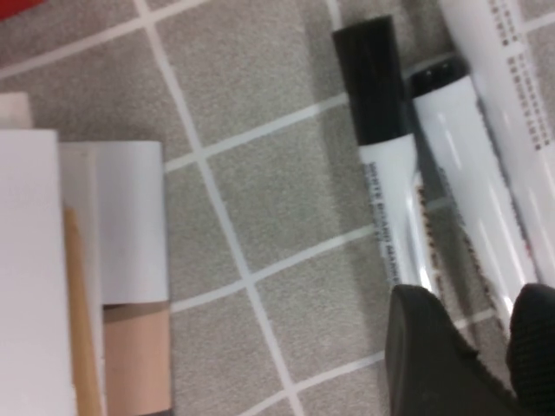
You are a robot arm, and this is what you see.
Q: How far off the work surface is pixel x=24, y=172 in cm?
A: Its height is 2 centimetres.
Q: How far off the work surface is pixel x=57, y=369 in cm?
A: Its height is 2 centimetres.
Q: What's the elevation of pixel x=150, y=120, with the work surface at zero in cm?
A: Its height is 0 centimetres.
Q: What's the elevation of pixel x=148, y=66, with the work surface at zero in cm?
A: Its height is 0 centimetres.
